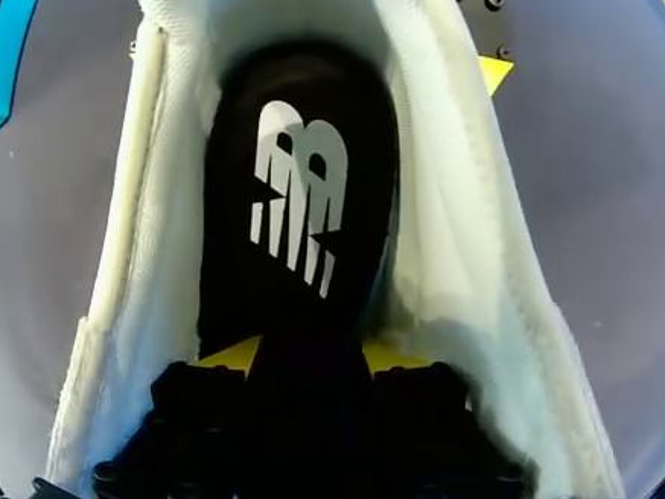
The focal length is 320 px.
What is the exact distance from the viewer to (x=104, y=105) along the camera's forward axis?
0.127 metres

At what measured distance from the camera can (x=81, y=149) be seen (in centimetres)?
12.8

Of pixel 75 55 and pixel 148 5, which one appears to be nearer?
pixel 148 5

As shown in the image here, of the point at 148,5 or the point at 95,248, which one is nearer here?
the point at 148,5

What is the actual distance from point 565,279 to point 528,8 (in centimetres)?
15.5

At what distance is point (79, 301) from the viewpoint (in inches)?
5.28

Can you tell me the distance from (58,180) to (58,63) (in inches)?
3.35

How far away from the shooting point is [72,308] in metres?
0.134

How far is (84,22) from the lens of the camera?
122 millimetres

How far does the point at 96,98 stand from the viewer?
0.127 m

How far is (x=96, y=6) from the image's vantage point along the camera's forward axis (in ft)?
0.399

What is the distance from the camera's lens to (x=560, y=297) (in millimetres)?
133

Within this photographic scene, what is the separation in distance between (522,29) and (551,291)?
140 mm

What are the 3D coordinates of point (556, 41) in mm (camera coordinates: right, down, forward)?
(135, -114, 124)

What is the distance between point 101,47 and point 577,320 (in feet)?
1.019

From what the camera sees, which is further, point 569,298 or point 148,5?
point 569,298

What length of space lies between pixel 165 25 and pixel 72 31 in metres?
0.190

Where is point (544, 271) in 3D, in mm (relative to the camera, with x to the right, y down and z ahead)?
(103, 13, 132)

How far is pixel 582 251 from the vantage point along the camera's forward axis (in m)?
0.131

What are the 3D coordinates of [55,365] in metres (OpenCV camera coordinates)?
(-0.171, 0.081, 0.137)

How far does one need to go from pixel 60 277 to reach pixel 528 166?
0.253 m
